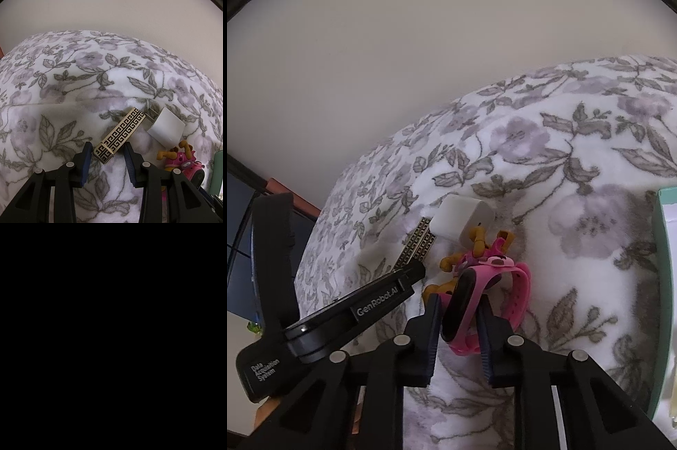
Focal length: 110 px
Query: Quick one: depth of the floral blanket at (47,106), in inches?
Result: About 5.2 in
Query: Does the spot at pixel (39,95) or the white charger plug at (166,130) sit farther from the camera?
Result: The spot at pixel (39,95)
Query: Let me check the distance from the spot at pixel (110,68) to the white charger plug at (166,130). Measure in inches.
Result: About 5.8 in
Query: Is the spot at pixel (110,68) nearer the camera than the spot at pixel (170,137), or is it the reverse?
Result: The spot at pixel (170,137)
Query: Estimate the distance between the camera and the spot at pixel (56,136). Measure in inches.
Result: About 4.8 in
